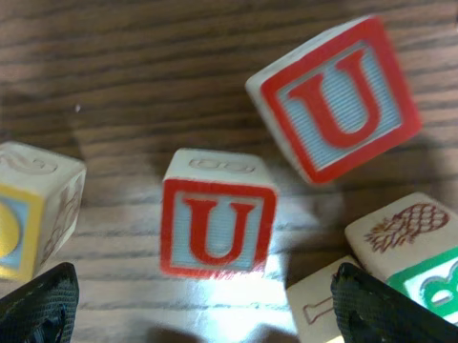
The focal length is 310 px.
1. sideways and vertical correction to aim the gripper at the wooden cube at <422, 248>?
Roughly 6.5 centimetres right and 1.3 centimetres up.
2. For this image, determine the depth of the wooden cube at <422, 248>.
The camera is 8.9 centimetres from the wooden cube at <422, 248>.
